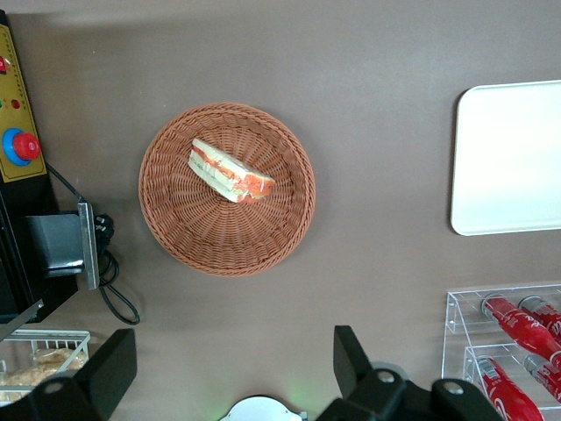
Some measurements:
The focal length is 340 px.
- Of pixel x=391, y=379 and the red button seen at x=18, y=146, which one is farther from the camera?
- the red button seen at x=18, y=146
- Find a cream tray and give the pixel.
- x=507, y=158
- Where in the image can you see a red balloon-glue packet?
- There isn't a red balloon-glue packet in this view.
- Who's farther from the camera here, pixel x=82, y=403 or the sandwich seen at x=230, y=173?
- the sandwich seen at x=230, y=173
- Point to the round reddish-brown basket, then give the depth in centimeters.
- x=176, y=228, 61.1 centimeters
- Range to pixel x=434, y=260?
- 65.2 centimeters
